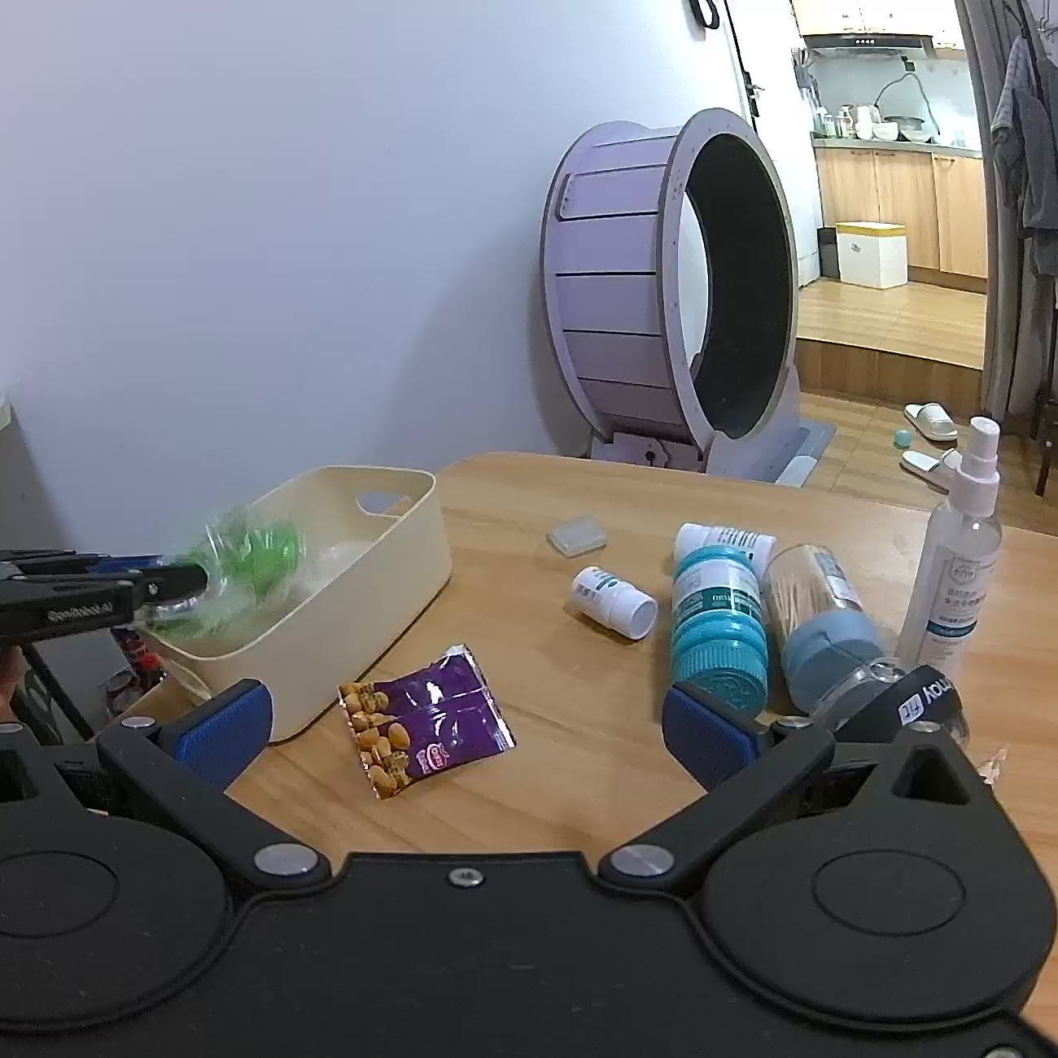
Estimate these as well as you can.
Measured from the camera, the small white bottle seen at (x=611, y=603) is 32 cm away.
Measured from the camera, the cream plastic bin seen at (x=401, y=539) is 35 cm away.
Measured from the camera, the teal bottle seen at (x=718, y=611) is 26 cm away.
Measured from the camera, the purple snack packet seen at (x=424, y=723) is 28 cm away.
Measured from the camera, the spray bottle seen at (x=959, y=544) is 19 cm away.
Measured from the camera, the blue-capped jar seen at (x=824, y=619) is 23 cm away.
